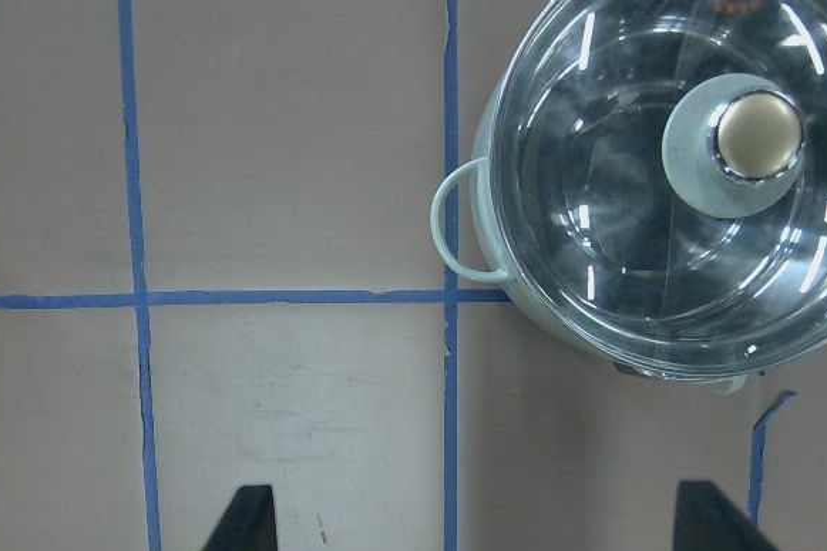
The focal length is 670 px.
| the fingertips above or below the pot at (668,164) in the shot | below |
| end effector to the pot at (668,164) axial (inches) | 7.7 |
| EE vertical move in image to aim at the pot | up |
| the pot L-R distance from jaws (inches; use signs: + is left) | -4.1 |
